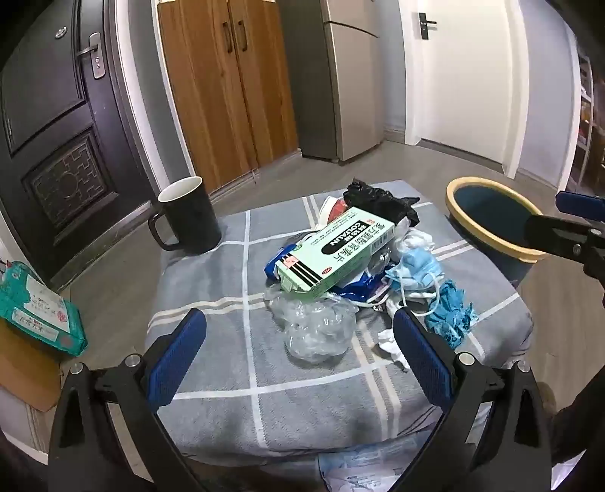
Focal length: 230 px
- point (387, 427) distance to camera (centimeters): 15.6
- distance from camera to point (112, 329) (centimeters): 52.7
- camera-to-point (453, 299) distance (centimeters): 20.8
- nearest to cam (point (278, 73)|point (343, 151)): point (278, 73)
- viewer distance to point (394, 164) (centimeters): 111.0
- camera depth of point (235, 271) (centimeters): 33.5
